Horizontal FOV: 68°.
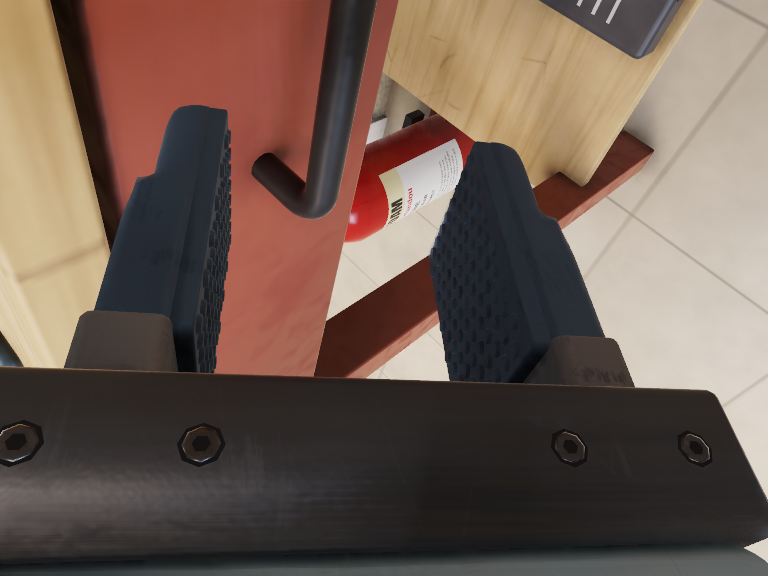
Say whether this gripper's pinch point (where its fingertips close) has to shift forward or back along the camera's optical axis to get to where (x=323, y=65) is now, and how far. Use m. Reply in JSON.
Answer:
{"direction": "forward", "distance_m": 0.031}

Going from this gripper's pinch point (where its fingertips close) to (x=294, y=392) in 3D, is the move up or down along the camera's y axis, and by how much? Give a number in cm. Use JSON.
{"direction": "down", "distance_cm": 3.4}

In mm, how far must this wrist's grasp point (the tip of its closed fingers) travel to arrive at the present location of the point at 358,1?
52

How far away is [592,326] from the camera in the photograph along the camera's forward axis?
92mm

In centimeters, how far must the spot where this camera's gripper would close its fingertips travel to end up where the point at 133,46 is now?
7.2

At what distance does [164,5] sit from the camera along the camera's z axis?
14.7 cm

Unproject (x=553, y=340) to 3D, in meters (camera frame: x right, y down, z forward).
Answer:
(0.026, 0.008, 0.088)

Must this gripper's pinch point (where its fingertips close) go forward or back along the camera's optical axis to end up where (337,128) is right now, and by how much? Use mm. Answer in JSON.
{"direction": "forward", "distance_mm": 43}

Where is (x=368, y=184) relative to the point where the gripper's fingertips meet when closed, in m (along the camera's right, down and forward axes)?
(-0.016, -0.146, 0.791)

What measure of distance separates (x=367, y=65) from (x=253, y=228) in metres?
0.081

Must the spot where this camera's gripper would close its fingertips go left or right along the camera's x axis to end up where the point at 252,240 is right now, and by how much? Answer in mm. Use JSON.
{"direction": "left", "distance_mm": 48}

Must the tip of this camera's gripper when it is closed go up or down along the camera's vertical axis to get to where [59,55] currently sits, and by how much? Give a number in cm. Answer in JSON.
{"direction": "up", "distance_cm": 3.1}

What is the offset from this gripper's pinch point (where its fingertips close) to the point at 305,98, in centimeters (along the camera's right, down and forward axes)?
(-2.0, -4.8, 8.0)

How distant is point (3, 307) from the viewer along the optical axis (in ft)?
0.696

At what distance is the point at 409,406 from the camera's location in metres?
0.069

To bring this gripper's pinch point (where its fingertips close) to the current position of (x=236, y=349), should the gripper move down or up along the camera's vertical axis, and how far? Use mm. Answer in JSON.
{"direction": "down", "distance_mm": 54}

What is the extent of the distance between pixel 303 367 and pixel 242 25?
26.3 cm

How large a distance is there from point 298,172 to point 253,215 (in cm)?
2.6

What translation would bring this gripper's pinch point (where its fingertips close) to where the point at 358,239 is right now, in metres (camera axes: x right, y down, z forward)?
(-0.034, -0.061, 0.837)

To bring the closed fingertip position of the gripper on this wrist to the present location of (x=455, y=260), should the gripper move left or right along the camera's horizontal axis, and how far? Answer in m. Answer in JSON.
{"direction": "right", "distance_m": 0.025}
